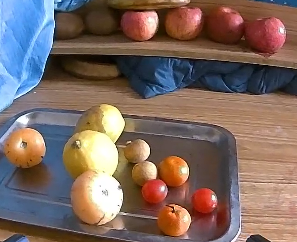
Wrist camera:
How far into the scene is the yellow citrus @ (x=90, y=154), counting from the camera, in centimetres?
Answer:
Approximately 31.5 cm.
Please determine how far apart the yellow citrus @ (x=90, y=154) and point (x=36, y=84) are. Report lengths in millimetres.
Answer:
It comes to 283 mm.
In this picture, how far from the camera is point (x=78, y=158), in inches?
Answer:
The camera is 12.5 in from point (x=78, y=158).
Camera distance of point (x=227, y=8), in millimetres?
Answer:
It's 530 mm away.
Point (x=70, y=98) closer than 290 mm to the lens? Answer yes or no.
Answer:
No
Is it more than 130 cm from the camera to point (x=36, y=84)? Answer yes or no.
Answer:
No
